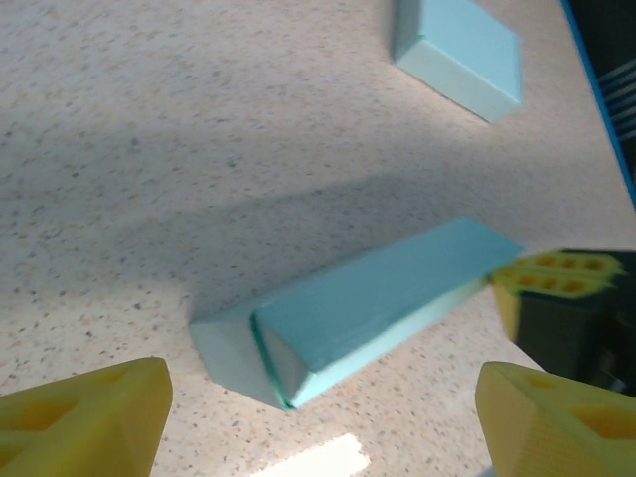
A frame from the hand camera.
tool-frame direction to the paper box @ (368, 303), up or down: down
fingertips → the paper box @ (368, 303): 80 mm
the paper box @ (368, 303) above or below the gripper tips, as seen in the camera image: above
